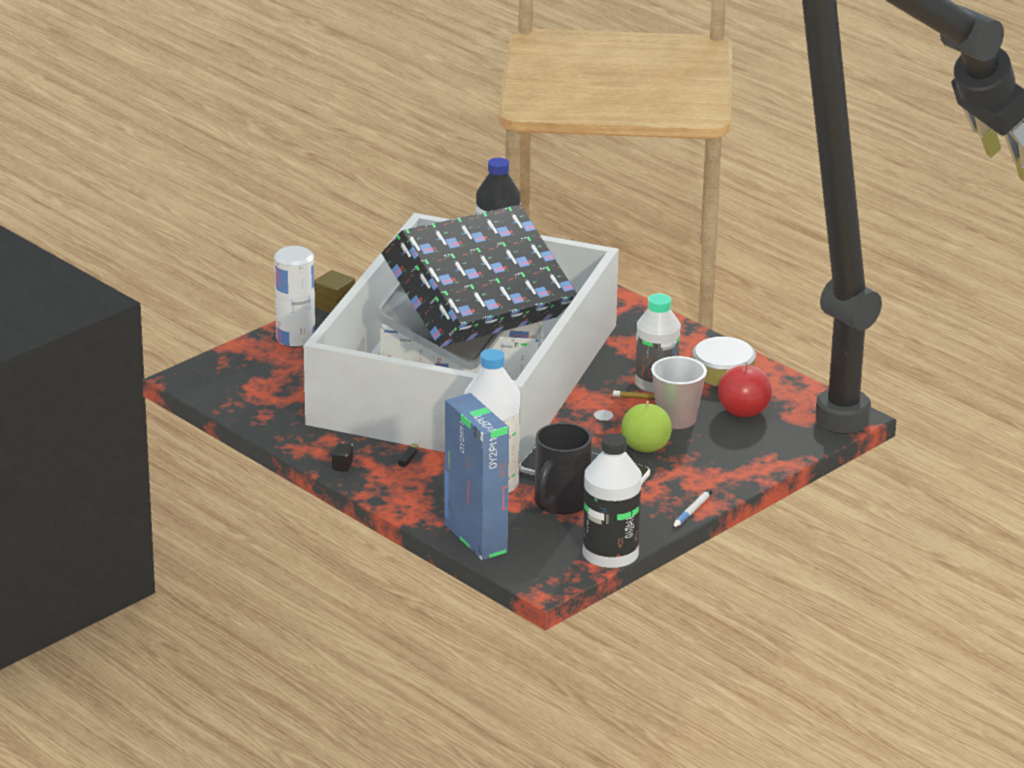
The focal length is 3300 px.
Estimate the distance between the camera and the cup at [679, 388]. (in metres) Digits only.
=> 4.31
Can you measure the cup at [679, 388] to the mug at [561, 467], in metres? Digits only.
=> 0.26
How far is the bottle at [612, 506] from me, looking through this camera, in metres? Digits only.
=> 4.02
